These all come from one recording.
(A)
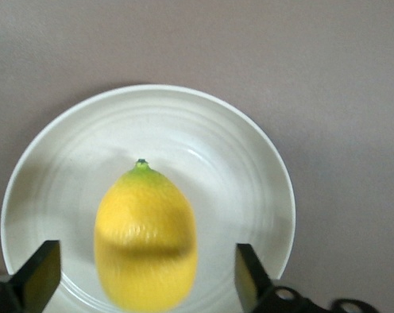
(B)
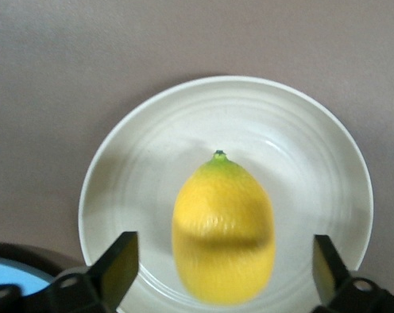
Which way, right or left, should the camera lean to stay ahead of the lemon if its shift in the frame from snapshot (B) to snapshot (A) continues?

left

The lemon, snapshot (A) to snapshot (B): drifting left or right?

right

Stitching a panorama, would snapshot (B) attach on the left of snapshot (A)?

yes

